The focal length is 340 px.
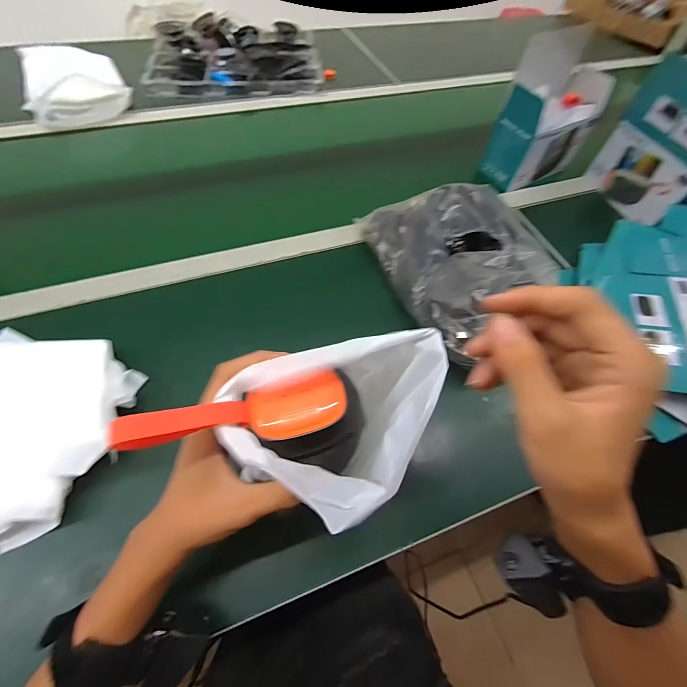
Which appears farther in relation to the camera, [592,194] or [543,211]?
[543,211]

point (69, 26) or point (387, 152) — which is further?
point (69, 26)

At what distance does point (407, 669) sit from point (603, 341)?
0.421m

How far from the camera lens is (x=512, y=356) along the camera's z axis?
0.191 metres

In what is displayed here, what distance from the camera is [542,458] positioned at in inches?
7.27

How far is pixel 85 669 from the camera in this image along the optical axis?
0.688ft

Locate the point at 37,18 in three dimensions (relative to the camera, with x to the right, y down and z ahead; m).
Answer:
(-1.161, -1.234, 1.281)

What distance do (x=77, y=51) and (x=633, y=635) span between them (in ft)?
4.209

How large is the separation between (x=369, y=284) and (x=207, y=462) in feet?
1.082

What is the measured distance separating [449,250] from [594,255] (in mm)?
249

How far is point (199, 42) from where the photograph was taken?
84.9cm

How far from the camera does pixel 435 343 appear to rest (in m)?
0.220

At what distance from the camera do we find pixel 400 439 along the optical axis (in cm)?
22.7

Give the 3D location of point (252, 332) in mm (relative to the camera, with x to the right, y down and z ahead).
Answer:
(-126, -15, 469)

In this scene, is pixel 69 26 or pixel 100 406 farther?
pixel 69 26

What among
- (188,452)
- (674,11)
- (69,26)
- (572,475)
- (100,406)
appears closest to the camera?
(572,475)

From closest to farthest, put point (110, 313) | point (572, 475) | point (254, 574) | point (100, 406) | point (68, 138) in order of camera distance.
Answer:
point (572, 475), point (100, 406), point (254, 574), point (110, 313), point (68, 138)

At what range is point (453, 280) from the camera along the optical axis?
39.2 centimetres

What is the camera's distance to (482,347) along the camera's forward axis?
0.202 meters

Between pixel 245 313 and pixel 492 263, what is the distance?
1.069ft

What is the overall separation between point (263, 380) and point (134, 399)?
23.0 cm

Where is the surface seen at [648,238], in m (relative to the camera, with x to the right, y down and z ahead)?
(0.437, -0.150, 0.482)

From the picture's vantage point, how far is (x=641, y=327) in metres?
0.427
